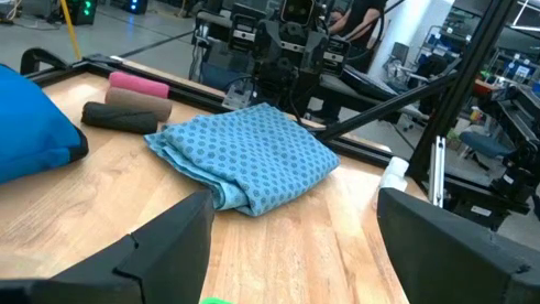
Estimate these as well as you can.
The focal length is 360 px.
the point at (x=370, y=82) depth estimate = 1.197 meters
depth at the point at (x=132, y=208) = 0.390 meters
depth reading for the point at (x=31, y=110) = 0.370 meters
camera-to-point at (x=503, y=186) distance = 0.838 meters
